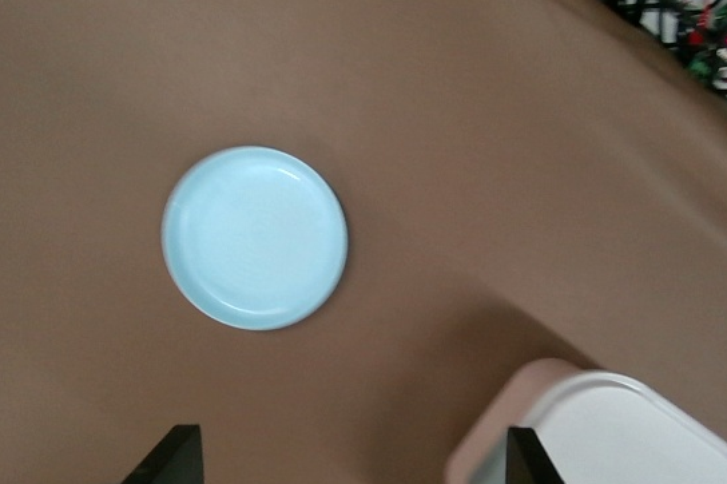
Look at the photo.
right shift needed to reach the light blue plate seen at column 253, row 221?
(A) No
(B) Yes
A
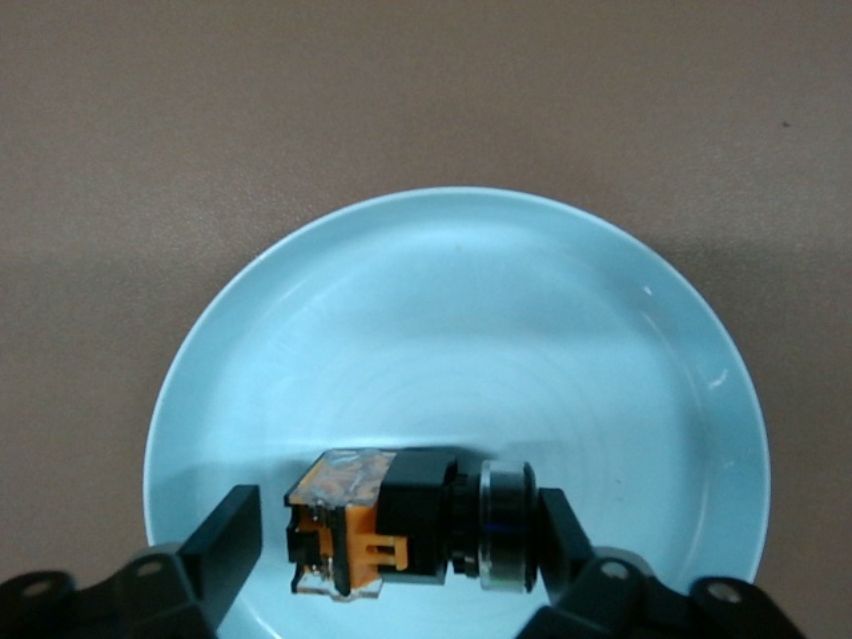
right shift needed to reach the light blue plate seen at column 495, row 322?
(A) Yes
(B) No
A
